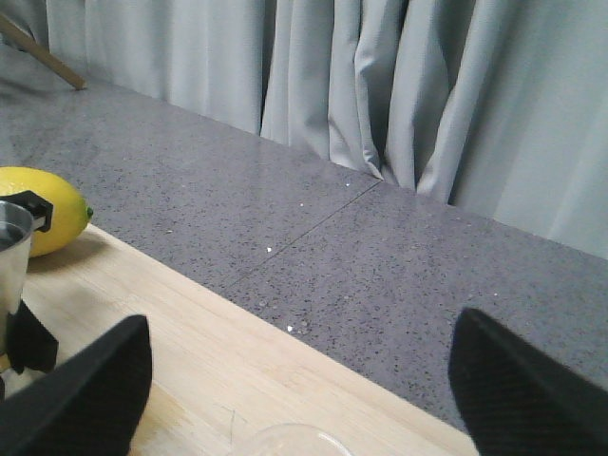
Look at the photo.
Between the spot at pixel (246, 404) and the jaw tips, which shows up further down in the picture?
The spot at pixel (246, 404).
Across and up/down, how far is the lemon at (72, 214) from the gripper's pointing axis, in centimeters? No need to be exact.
Left 16 centimeters; down 4 centimeters.
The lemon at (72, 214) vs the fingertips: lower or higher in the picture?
Higher.
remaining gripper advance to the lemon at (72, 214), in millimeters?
210 millimeters.
